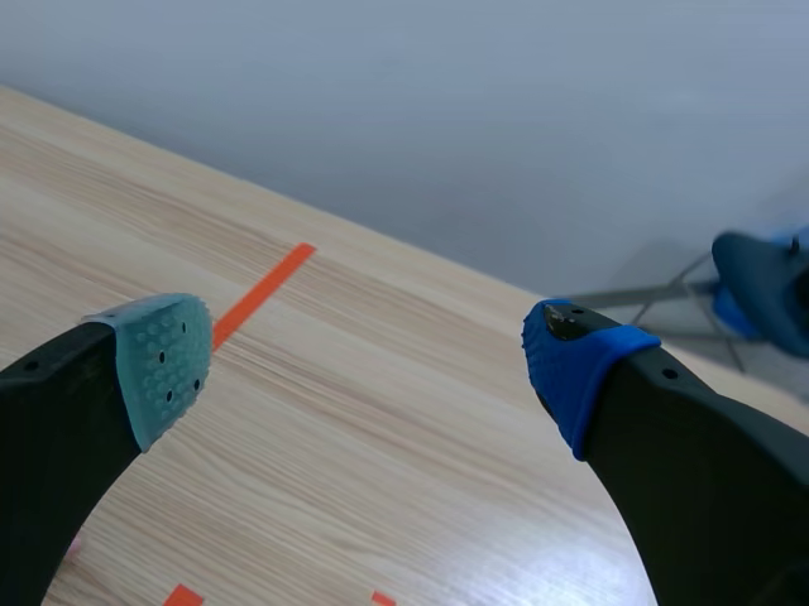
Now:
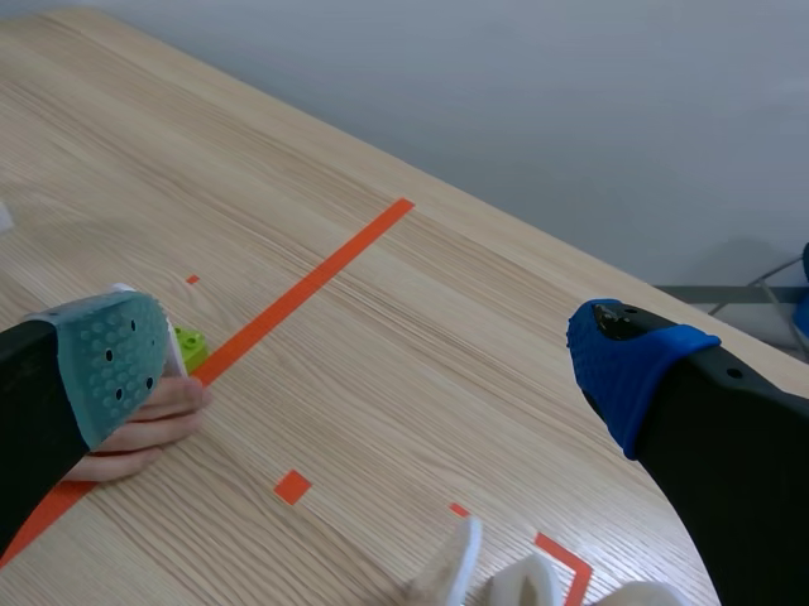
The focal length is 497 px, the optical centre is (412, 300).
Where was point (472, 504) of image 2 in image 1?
[397, 590]
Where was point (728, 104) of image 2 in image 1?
[626, 116]
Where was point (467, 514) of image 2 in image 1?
[391, 604]
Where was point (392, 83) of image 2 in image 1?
[294, 120]
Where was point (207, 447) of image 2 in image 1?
[70, 575]
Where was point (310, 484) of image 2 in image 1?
[202, 599]
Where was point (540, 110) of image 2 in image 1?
[448, 135]
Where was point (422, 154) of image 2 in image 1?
[335, 188]
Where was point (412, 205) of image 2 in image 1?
[314, 249]
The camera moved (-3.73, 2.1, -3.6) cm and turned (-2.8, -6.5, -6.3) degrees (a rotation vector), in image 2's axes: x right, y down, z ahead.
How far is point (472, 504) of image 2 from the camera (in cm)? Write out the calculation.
In image 1: (397, 590)
Lens distortion: small
With the camera's turn undone = (397, 590) rotated by (2.8, 6.5, 6.3) degrees = (423, 558)
Shift in y = 558 - 504 = 54 px
Pixels from centre = 558 - 300 = 258 px
Depth = (focal length · move down - pixels from centre · move ahead) / shift = (497 · 2.1 - 258 · (-3.6)) / 54 = (1043.7 - (-928.8)) / 54 = 1972.5 / 54 = 36.5 cm
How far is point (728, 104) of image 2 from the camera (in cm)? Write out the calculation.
In image 1: (626, 116)
Lens distortion: small
With the camera's turn undone = (626, 116) rotated by (2.8, 6.5, 6.3) degrees = (724, 106)
Shift in x = 724 - 728 = -4 px, too small to triangulate
Depth ≈ 105.4 cm
